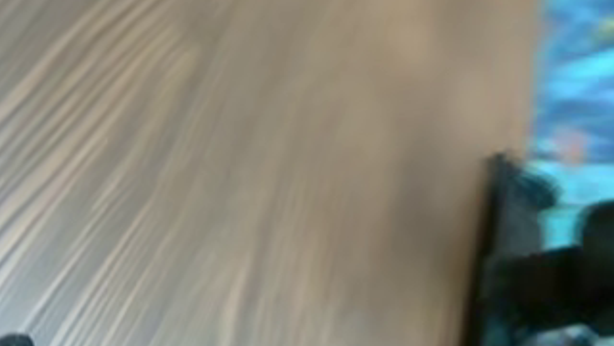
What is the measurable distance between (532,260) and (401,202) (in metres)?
0.12

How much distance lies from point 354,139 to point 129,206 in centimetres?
20.0

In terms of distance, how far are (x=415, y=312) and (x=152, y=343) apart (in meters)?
0.22

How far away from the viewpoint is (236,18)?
1.500 ft

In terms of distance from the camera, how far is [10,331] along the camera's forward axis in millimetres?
305

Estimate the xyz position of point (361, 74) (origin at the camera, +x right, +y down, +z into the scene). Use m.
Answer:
(0.047, -0.084, 0.530)

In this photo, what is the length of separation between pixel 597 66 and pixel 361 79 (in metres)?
0.66

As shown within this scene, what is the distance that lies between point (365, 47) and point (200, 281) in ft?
0.88

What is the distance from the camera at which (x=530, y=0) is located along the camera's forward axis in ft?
2.64

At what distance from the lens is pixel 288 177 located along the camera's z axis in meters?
0.44

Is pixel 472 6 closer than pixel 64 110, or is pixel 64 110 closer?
pixel 64 110

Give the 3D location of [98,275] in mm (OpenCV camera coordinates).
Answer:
(-109, 54, 339)

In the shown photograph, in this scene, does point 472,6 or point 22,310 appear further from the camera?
point 472,6

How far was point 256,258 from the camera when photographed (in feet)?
1.33

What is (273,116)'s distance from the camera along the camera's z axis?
1.482ft

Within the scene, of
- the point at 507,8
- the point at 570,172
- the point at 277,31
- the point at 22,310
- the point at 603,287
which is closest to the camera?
the point at 22,310

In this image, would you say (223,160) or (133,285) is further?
(223,160)

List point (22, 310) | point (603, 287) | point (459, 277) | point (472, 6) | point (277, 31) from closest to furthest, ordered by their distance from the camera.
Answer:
point (22, 310) → point (603, 287) → point (277, 31) → point (459, 277) → point (472, 6)

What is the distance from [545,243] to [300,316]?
0.30 meters

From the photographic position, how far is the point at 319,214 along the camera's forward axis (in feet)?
1.48

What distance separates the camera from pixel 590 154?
1.16m

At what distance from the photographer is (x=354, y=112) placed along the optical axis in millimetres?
509

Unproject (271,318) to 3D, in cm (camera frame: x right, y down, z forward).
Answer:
(-2.1, 9.1, 39.9)
